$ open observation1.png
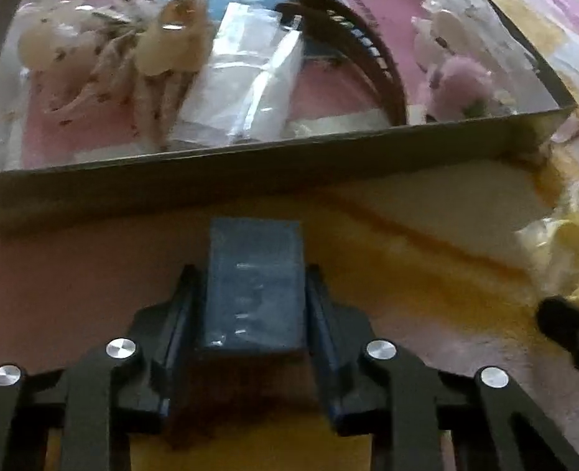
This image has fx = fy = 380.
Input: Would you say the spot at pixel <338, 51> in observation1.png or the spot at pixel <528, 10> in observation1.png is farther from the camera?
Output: spot at pixel <528, 10> in observation1.png
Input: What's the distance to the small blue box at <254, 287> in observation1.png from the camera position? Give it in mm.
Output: 106
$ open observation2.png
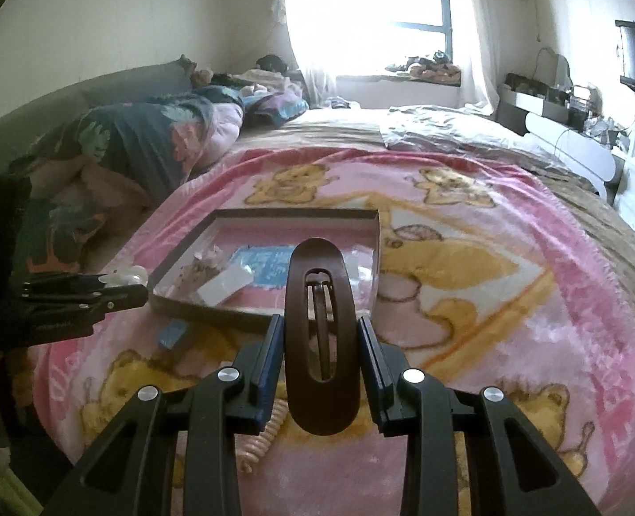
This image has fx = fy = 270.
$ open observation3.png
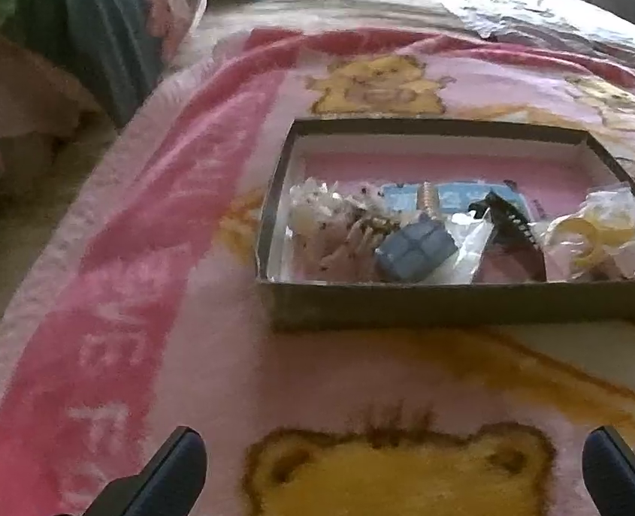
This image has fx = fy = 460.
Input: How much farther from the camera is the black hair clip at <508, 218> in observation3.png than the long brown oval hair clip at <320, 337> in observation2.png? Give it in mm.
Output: 197
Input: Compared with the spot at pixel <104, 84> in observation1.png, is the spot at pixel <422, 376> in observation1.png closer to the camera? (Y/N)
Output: Y
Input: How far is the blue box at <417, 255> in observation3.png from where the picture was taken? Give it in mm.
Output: 272
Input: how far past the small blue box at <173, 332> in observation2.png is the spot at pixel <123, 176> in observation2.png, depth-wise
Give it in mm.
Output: 224
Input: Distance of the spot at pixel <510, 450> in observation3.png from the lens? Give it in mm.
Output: 203
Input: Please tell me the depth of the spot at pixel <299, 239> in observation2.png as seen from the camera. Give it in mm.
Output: 431
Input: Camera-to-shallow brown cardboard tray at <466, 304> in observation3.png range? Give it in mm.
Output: 257
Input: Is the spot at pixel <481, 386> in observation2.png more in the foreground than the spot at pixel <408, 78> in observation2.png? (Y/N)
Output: Y
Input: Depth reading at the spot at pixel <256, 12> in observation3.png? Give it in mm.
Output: 1028
